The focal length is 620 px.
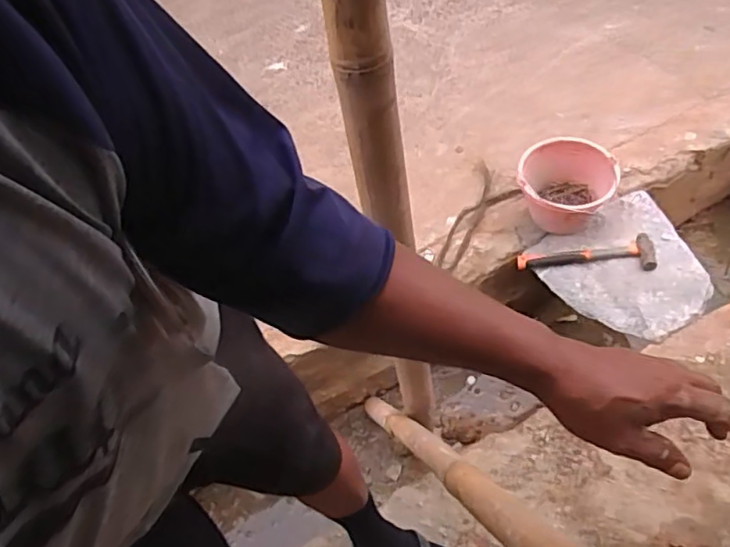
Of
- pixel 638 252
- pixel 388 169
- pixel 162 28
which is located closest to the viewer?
pixel 162 28

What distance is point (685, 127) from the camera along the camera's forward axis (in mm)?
1940

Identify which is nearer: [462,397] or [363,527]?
[363,527]

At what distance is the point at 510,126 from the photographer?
2.02 metres

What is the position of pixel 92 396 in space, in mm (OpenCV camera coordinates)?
(-121, 55, 281)

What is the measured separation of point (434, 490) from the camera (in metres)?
1.31

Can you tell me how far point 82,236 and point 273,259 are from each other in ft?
0.42

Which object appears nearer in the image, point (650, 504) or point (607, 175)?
point (650, 504)

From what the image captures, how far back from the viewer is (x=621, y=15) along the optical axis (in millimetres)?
2430

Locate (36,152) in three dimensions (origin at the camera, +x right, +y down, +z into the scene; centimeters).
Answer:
(-11.6, -4.3, 22.5)

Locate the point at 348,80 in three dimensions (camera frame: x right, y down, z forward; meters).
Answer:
(-0.017, -0.205, 0.659)

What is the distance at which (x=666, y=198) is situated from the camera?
1913 millimetres

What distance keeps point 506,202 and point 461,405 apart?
1.990 feet

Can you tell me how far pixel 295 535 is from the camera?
5.307 feet

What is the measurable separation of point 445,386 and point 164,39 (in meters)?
1.68

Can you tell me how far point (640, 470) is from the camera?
1240mm

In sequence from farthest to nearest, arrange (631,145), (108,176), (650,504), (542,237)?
1. (631,145)
2. (542,237)
3. (650,504)
4. (108,176)

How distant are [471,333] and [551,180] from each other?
4.750ft

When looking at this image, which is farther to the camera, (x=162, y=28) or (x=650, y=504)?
(x=650, y=504)

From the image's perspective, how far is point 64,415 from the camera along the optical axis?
0.915 feet

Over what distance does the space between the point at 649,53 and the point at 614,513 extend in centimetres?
174.6

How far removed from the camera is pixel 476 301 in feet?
1.33

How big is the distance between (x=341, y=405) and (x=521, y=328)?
57.67 inches
